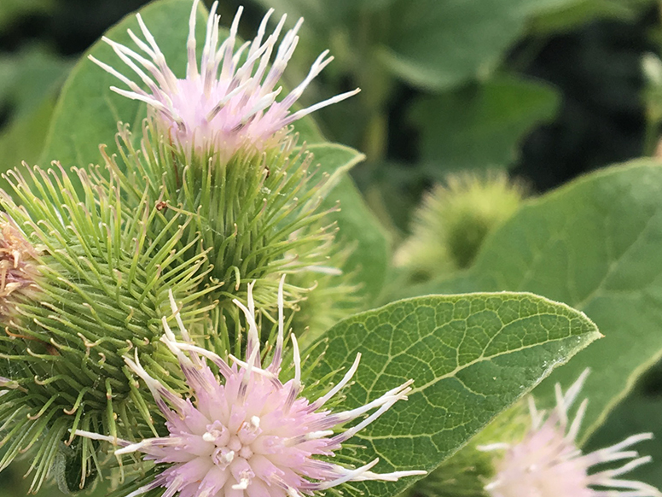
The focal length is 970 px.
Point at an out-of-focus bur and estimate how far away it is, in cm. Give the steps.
Pixel: (456, 224)
Edges: (402, 271), (508, 178)
Size in pixels = sqrt((508 - 402)^2 + (271 - 178)^2) = 141 px
Physical size: about 1.8 cm
Depth = focal length * physical size / size in pixels = 970 * 1.8 / 141 = 12.4 cm
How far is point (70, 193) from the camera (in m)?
0.07
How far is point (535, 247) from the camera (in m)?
0.09
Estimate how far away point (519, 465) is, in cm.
8.0
